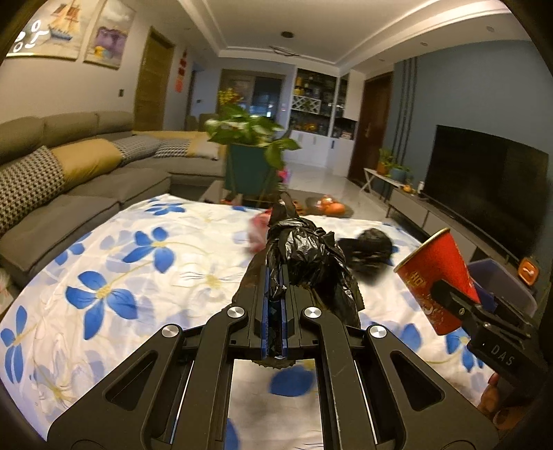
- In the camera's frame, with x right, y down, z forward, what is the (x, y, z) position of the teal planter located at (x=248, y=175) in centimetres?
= [-7.6, -13.3, 60.4]
